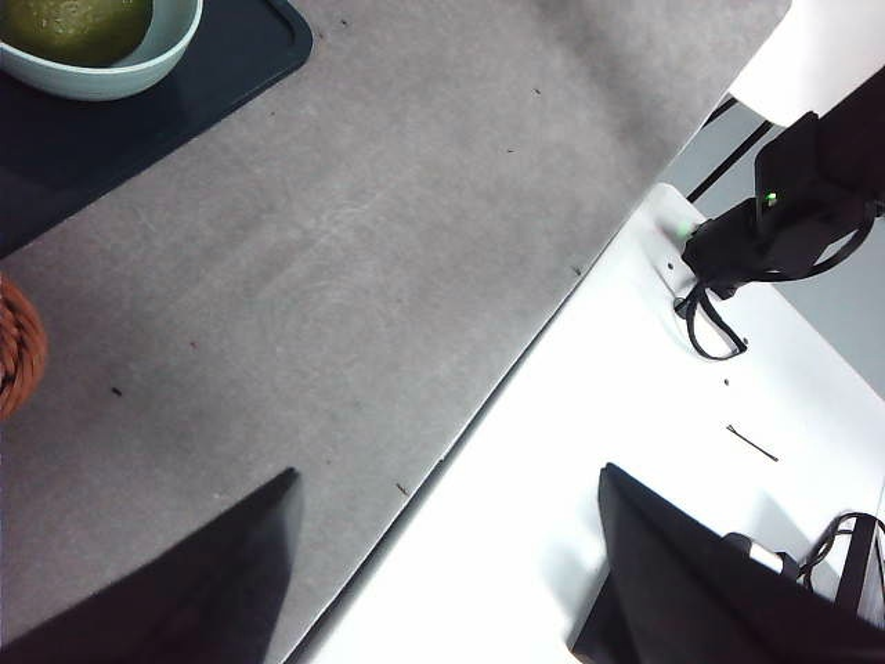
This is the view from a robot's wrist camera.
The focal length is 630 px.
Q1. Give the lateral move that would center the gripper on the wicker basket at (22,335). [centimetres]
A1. Just about 17.4 cm to the left.

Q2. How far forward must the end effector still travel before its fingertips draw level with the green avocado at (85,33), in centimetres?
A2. That'd be 27.2 cm.

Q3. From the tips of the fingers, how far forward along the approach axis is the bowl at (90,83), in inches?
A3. Still 9.5 in.

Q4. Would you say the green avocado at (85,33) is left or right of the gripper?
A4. That's left.

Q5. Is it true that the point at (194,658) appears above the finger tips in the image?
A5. No.

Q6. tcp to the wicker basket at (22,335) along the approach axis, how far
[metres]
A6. I'd say 0.132 m.

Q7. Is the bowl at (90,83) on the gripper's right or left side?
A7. For the bowl at (90,83), it's left.

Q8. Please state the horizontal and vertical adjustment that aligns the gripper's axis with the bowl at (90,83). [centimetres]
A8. To line the gripper up with the bowl at (90,83) in its own frame, it should move 18.5 cm to the left and 7.8 cm up.

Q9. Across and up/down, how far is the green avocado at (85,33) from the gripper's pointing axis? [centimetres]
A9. Shift 20.1 cm to the left and 10.4 cm up.

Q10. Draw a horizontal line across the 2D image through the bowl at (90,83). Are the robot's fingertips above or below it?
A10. In the 2D image, the robot's fingertips are below the bowl at (90,83).

